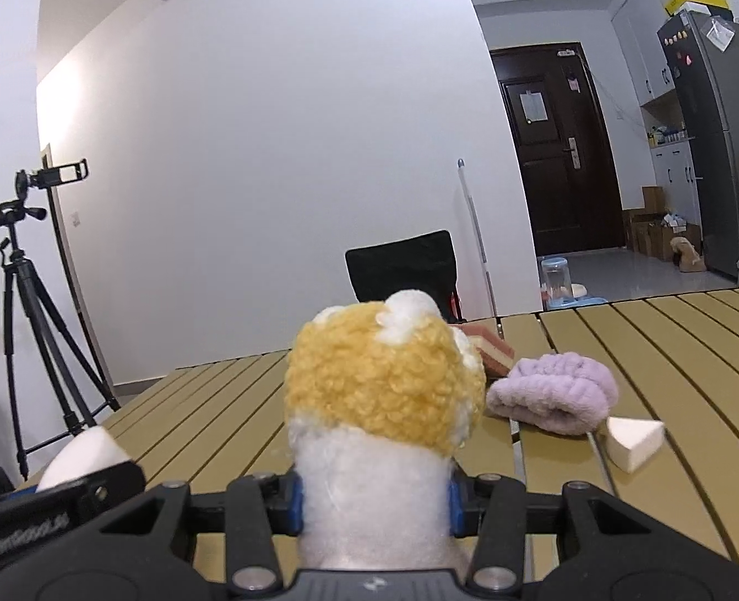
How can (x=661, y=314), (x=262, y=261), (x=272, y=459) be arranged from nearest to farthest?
(x=272, y=459) → (x=661, y=314) → (x=262, y=261)

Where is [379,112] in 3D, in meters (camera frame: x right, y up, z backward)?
(0.041, 0.846, -1.699)

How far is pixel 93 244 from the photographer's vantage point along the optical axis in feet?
7.619

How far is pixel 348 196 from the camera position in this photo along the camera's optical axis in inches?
71.89

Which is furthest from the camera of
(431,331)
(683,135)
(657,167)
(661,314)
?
(657,167)

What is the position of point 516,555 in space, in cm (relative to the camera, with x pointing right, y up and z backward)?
(2.5, -4.2, -5.6)

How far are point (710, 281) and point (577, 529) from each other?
9.787 ft

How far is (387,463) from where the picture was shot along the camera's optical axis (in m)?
0.092

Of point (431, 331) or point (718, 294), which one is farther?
point (718, 294)

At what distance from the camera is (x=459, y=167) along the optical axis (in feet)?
5.496

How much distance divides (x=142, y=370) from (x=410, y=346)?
111.70 inches

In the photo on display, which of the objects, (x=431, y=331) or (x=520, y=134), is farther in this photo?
(x=520, y=134)

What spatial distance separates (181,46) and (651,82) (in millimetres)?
3696

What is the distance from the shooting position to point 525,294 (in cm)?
172.3

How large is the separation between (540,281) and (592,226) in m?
2.406

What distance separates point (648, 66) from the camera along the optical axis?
2.593 m

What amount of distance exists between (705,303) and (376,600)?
0.635 meters

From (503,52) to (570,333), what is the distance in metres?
4.044

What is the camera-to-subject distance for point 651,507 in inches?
6.92

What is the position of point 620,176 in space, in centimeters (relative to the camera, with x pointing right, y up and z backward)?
(243.9, 132.0, -337.1)

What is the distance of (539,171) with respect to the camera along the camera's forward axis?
360.8cm

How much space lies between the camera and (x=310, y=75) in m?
1.723

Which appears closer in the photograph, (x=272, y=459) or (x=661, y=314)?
(x=272, y=459)
